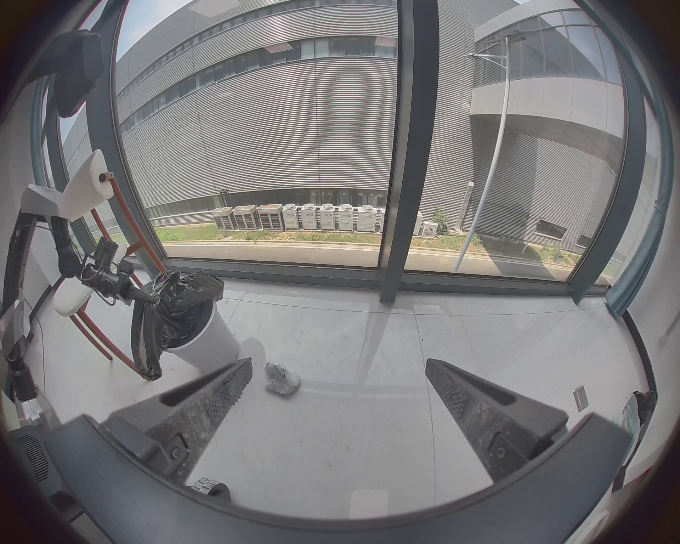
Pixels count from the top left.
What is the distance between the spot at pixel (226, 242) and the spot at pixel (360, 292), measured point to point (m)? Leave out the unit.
0.706
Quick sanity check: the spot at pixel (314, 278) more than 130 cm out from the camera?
no
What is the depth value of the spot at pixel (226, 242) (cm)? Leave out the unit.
84.1
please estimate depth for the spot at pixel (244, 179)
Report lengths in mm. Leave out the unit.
630
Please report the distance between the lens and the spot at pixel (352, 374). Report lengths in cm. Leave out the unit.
54.5
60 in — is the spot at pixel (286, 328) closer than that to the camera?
yes
